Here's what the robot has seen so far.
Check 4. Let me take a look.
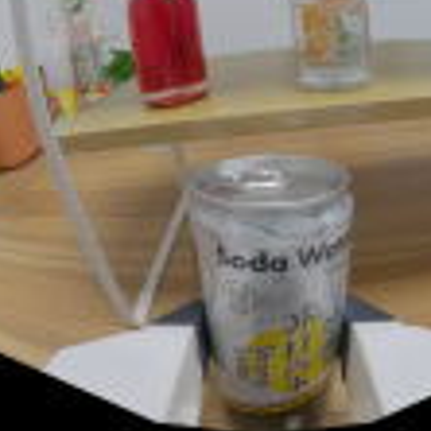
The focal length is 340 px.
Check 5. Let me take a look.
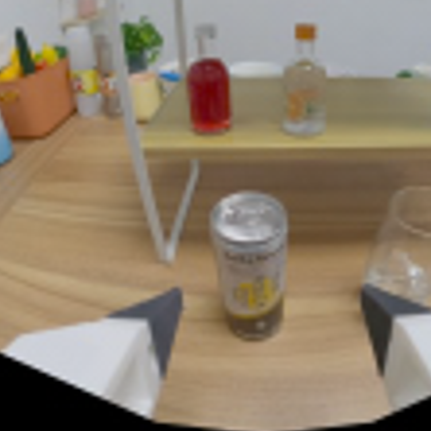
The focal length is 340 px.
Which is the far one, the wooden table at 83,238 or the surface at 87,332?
the wooden table at 83,238
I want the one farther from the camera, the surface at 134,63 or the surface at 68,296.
the surface at 134,63
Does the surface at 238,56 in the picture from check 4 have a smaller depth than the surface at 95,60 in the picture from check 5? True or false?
true
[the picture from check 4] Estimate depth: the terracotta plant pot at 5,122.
~532mm
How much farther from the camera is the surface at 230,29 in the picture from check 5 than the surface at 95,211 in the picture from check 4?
1420mm
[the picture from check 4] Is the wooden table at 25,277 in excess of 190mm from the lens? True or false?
true
